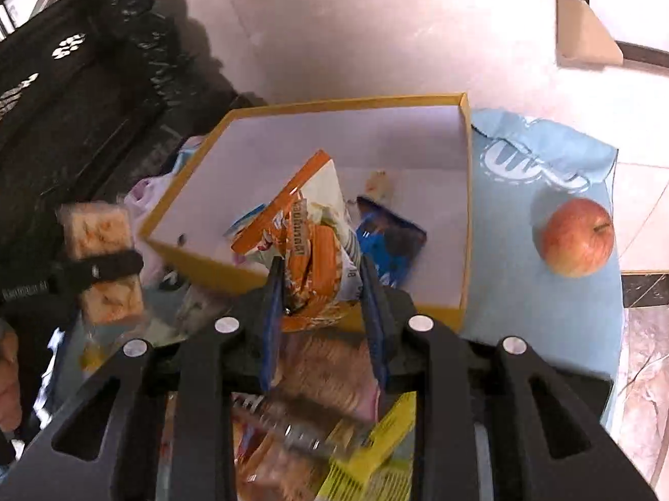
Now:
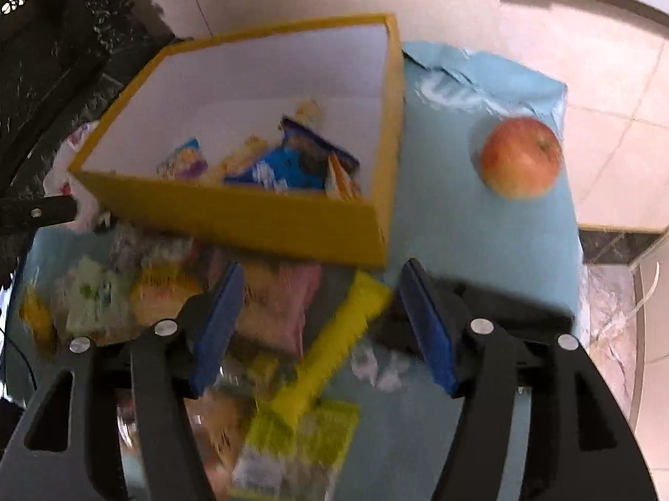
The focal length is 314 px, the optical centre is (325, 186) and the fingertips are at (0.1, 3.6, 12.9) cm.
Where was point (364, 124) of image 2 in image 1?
[435, 199]
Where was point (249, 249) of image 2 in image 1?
[328, 325]
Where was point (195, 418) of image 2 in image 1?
[271, 474]
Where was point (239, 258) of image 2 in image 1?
[318, 333]
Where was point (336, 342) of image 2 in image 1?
[408, 411]
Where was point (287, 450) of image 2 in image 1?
out of view
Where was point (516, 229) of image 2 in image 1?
[572, 306]
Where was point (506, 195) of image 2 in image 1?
[564, 273]
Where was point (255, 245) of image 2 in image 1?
[335, 321]
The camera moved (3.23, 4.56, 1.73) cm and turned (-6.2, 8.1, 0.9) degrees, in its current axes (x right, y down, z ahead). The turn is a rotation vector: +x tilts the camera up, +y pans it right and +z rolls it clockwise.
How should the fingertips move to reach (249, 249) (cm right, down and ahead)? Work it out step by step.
Same point in image 1: (328, 325)
Lens distortion: too large to triangulate
Estimated depth ~ 27.3 cm
Right of the camera ~ -6.8 cm
Down from the camera ~ 5.7 cm
From the fingertips = (right, down, depth) - fingertips = (-6.8, 5.7, 27.3) - (0.1, 3.6, 12.9) = (-6.9, 2.1, 14.4) cm
If I closed now, would that point be between the fingertips? no
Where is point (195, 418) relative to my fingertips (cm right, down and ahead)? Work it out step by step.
Same point in image 1: (271, 474)
Lens distortion: too large to triangulate
Estimated depth ~ 18.3 cm
Right of the camera ~ -10.3 cm
Down from the camera ~ 18.4 cm
From the fingertips = (right, down, depth) - fingertips = (-10.3, 18.4, 18.3) - (0.1, 3.6, 12.9) = (-10.4, 14.8, 5.4) cm
If I closed now, would that point be between the fingertips? no
